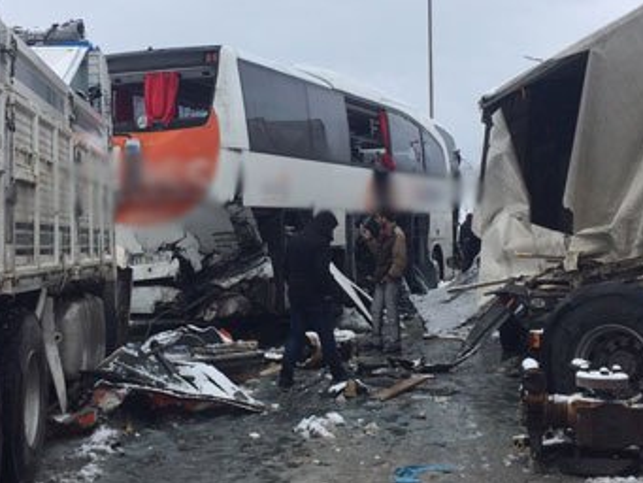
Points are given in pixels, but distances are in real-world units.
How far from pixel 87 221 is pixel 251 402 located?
1.99m

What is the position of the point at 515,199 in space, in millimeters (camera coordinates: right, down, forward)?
(1642, -359, 8339)

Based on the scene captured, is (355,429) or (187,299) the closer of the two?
(355,429)

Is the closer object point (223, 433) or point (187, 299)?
point (223, 433)

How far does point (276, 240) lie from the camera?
12.8 meters

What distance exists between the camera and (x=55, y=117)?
6.79 m

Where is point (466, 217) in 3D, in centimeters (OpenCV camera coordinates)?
(287, -47, 1950)

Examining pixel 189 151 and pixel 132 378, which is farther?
pixel 189 151

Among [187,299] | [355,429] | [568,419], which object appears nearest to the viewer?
[568,419]

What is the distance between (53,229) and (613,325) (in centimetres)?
378

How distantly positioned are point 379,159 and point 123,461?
1109cm

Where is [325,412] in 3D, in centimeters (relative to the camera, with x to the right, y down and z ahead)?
(3, 139, 799)

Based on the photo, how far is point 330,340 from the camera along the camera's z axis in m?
9.29

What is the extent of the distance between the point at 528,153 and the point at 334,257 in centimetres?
678

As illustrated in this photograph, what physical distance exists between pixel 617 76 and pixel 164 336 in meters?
4.78

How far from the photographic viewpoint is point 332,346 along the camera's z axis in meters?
9.27

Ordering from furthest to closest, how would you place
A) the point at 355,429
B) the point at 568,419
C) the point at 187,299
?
the point at 187,299 > the point at 355,429 > the point at 568,419

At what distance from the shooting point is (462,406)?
806cm

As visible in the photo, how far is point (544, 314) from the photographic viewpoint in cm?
747

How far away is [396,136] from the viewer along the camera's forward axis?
1821 centimetres

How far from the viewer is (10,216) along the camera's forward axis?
17.6 ft

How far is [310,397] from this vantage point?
8716 mm

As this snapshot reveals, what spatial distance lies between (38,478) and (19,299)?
1121mm
